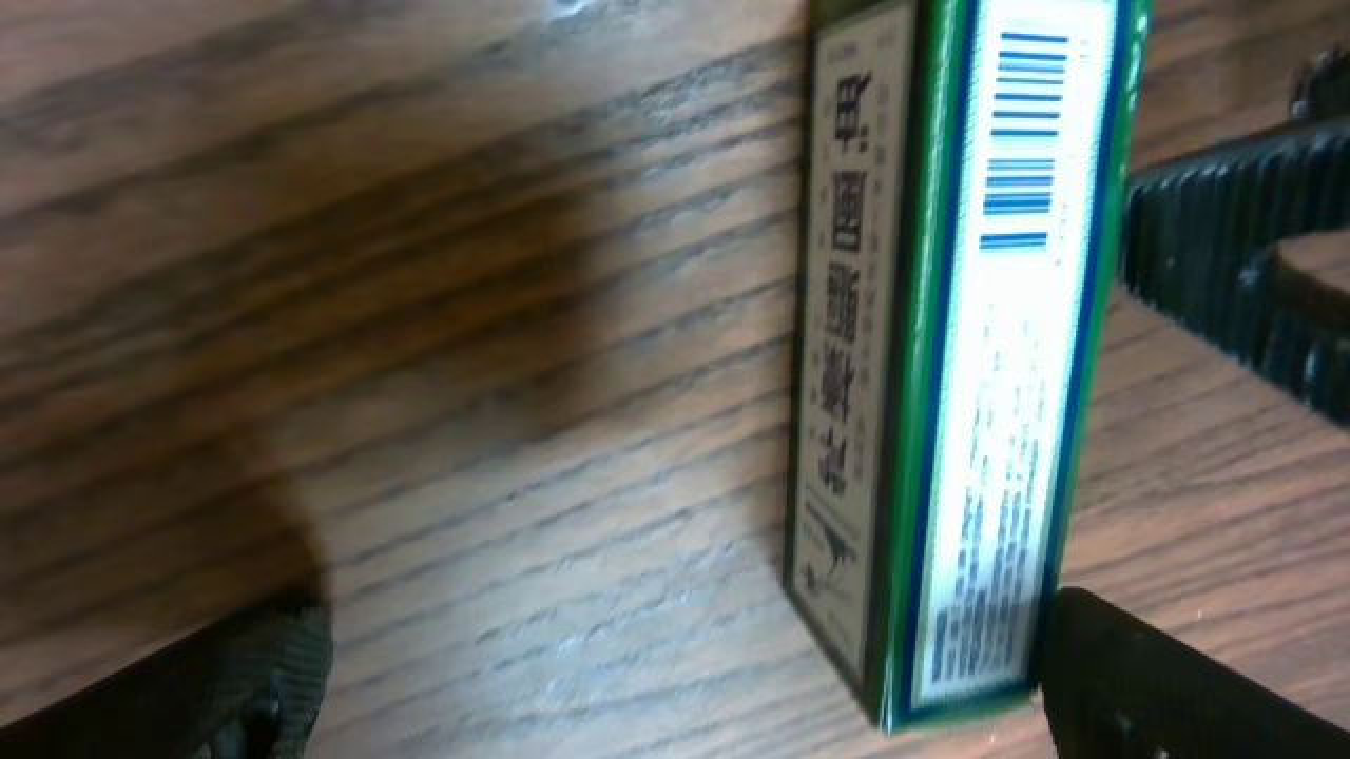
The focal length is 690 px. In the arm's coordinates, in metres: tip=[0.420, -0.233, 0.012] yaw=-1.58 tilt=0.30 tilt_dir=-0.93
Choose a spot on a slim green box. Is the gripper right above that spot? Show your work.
Slim green box: pixel (973, 91)
Where the gripper would land: (647, 563)
Gap right in the image ≈ 0.027 m
Gap up in the image ≈ 0.068 m
Image right, in the arm's axes = (cos(yaw), sin(yaw)) = (cos(-1.58), sin(-1.58)) = (-0.009, -1.000)
Image up, in the arm's axes = (-sin(yaw), cos(yaw)) = (1.000, -0.009)
Move = gap right * image right + gap up * image up = 0.027 * (-0.009, -1.000) + 0.068 * (1.000, -0.009) = (0.068, -0.028) m
Target = tip + move = (0.420, -0.233) + (0.068, -0.028) = (0.488, -0.261) m
Length of the move = sqrt(0.068^2 + (-0.028)^2) = 0.074 m
Lined up (within 0.02 m)? 0.074 >= 0.02, so no
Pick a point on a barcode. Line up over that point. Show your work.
Barcode: pixel (1034, 53)
Where the gripper would land: (647, 563)
Gap right in the image ≈ 0.033 m
Gap up in the image ≈ 0.072 m
Image right, in the arm's axes = (cos(yaw), sin(yaw)) = (cos(-1.58), sin(-1.58)) = (-0.009, -1.000)
Image up, in the arm's axes = (-sin(yaw), cos(yaw)) = (1.000, -0.009)
Move = gap right * image right + gap up * image up = 0.033 * (-0.009, -1.000) + 0.072 * (1.000, -0.009) = (0.072, -0.034) m
Target = tip + move = (0.420, -0.233) + (0.072, -0.034) = (0.492, -0.267) m
Length of the move = sqrt(0.072^2 + (-0.034)^2) = 0.080 m
Lined up before moving (within 0.02 m)? 0.080 >= 0.02, so no
